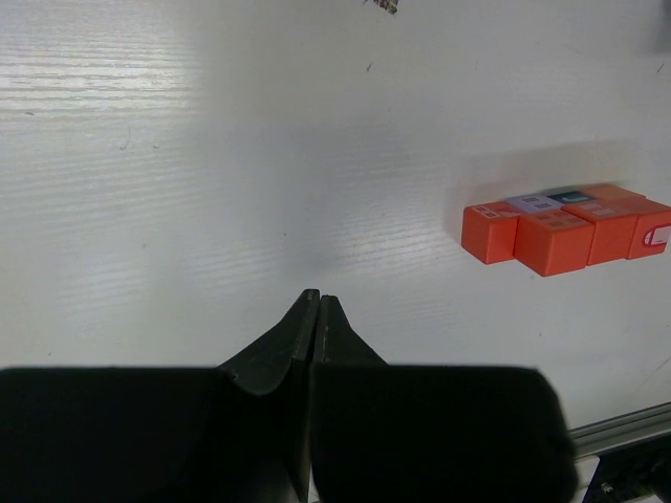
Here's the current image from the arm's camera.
Which side of the fingers is the orange block at column 553, row 243 on, and how far over (cm)? Use signs: + is right. 12.8
Distance of the orange block at column 553, row 243 from the lens (cm)? 23.0
